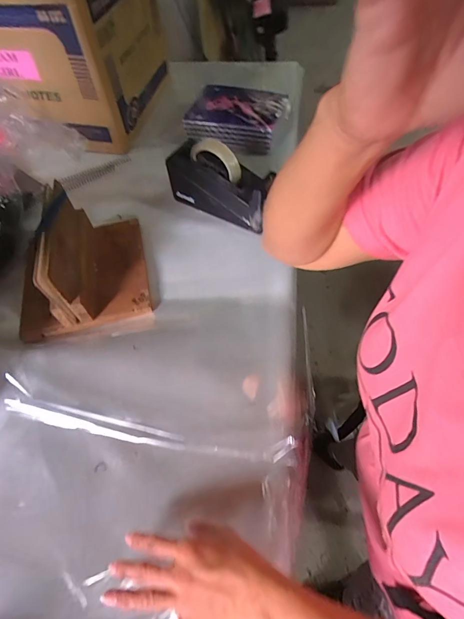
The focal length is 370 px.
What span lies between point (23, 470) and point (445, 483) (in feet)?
1.537

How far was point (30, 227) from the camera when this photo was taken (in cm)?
70.6

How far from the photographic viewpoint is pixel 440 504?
8.08 inches

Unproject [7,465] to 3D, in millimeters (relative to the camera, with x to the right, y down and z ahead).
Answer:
(-283, 196, 463)

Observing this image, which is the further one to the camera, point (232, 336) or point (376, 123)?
point (232, 336)

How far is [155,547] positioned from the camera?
1.179 ft

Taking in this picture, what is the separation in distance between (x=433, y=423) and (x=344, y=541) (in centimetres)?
106.9

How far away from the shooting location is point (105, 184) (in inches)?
29.56

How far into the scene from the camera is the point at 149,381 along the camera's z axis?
51.2 cm

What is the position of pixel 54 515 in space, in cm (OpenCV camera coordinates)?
(-21.1, 24.4, 43.7)

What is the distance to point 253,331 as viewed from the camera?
0.553m

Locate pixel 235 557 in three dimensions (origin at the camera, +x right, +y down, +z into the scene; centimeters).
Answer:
(0.3, 22.4, 33.2)

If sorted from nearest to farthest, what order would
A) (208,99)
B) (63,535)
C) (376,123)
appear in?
(376,123) → (63,535) → (208,99)

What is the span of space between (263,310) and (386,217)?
298 millimetres

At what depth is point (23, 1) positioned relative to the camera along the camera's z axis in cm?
59.5

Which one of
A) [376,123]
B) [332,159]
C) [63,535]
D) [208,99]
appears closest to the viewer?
[376,123]

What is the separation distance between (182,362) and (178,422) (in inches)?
3.41

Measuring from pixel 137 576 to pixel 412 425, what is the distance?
29.2 cm

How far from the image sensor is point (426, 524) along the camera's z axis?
21.1 centimetres

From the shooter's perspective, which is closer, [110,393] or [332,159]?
[332,159]

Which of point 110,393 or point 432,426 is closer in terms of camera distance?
point 432,426

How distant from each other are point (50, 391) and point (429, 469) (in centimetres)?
46.5

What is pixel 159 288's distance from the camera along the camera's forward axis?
0.603 meters
